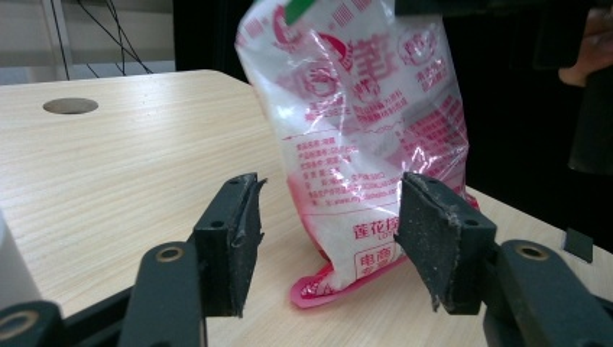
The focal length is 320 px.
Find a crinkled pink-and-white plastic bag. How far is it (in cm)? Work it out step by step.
Position in the image: (362, 130)
Endpoints: (282, 153), (463, 113)
Span in the image = √((463 - 282)² + (153 - 113)²) = 185 px
Actual span ≈ 10.7 cm
Depth = focal length × actual span / span in the image = 320 × 10.7 / 185 = 18.5 cm
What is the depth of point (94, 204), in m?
0.22
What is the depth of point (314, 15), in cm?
16.4
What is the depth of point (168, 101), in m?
0.40
